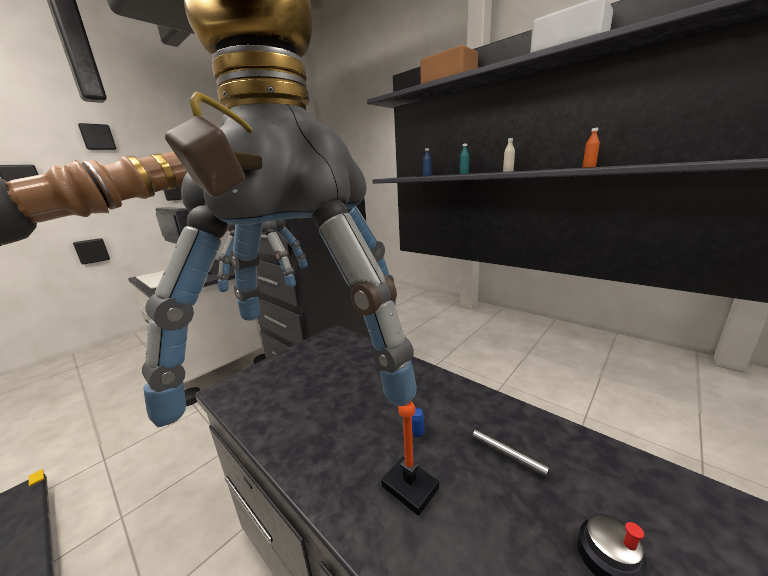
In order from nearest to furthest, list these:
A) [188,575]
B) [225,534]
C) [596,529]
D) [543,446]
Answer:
[596,529] < [543,446] < [188,575] < [225,534]

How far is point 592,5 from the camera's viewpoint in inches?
63.48

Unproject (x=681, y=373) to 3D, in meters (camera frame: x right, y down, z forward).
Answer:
(2.514, 0.722, 2.619)

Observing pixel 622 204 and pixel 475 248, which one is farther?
pixel 475 248

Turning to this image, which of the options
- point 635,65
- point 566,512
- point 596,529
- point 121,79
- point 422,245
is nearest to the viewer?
point 596,529

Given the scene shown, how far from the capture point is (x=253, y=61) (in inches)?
7.31

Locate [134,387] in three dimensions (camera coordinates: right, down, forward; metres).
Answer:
(-2.332, 0.930, 2.897)

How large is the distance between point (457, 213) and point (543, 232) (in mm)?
729

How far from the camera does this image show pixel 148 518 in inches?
68.39

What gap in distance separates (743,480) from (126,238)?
5781mm

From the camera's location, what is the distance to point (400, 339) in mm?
198

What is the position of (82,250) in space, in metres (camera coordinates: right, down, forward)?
(-3.378, -0.420, 3.472)

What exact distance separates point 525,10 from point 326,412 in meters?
3.969

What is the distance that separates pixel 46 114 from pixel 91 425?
3107mm

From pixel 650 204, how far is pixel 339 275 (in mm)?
1956

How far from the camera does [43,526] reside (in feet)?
5.222

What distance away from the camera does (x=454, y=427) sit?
1.064 meters

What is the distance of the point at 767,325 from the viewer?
2.545m

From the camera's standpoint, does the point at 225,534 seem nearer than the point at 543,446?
No

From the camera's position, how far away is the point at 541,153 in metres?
2.171

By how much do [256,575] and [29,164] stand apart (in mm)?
4251

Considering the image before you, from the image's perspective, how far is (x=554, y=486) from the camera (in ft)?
2.785

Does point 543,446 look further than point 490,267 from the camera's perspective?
No
